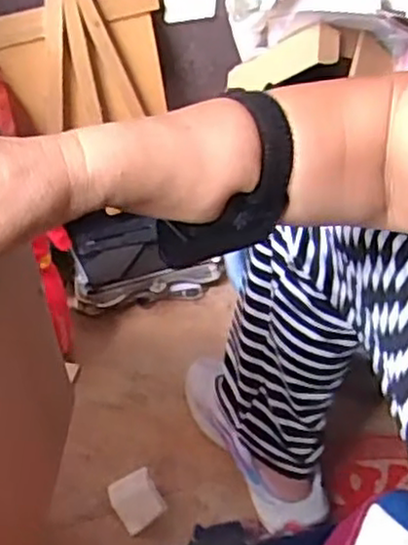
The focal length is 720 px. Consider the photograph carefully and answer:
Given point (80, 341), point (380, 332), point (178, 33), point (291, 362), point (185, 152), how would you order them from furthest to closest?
point (178, 33) > point (80, 341) > point (291, 362) > point (380, 332) > point (185, 152)

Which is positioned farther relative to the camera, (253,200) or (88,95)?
(88,95)

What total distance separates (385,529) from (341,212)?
0.910ft

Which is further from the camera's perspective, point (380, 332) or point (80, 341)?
point (80, 341)

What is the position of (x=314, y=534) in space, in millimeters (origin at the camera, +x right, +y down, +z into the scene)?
(121, 292, 841)

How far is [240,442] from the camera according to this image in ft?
2.760

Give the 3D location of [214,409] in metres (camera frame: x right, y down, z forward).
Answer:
(0.012, 0.168, 0.901)

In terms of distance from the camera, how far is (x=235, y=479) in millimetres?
914

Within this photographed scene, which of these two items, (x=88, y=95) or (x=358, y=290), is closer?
(x=358, y=290)

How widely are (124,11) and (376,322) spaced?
28.33 inches

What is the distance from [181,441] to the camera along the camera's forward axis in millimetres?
943

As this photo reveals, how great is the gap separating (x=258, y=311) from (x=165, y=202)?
0.436m

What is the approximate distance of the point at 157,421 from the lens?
96.0 cm

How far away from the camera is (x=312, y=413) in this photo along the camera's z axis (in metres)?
0.783

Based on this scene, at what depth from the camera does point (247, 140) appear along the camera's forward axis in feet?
1.227

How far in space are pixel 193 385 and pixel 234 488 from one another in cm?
14.0

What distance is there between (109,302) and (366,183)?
0.712 metres

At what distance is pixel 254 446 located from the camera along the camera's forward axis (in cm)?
83.3

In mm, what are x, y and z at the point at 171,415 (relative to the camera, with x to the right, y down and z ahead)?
(-44, 190, 970)

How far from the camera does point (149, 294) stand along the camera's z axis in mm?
1097

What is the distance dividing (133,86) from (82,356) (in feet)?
1.469

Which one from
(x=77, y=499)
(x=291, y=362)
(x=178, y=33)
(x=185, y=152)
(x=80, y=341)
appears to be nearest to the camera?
(x=185, y=152)

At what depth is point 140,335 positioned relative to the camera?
3.528 ft
